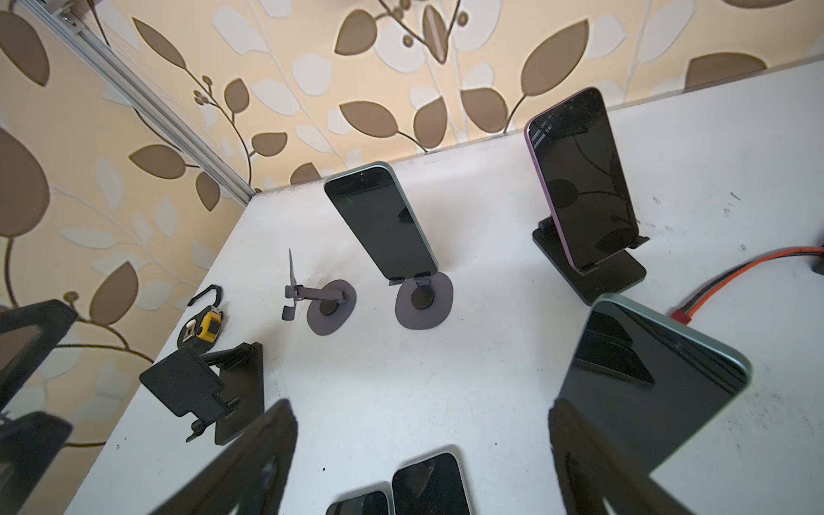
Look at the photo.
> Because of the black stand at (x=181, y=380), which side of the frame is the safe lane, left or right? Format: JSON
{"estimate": "right"}
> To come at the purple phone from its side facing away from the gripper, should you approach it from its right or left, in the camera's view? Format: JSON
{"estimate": "right"}
